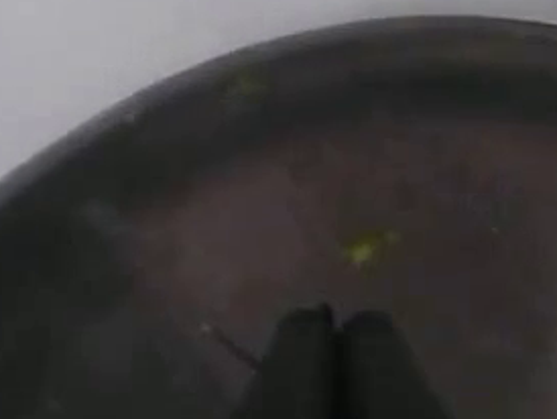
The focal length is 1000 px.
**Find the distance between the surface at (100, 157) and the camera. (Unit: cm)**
The depth is 17.8 centimetres.

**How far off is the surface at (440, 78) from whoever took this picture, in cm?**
Depth: 19.4 centimetres.

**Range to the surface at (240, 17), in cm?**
The depth is 19.5 centimetres.

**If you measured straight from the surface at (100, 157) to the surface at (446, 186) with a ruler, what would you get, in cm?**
Estimated: 6.5 centimetres.

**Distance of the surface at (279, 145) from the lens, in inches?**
Maybe 7.3 inches.

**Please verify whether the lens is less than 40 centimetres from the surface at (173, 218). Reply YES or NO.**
YES

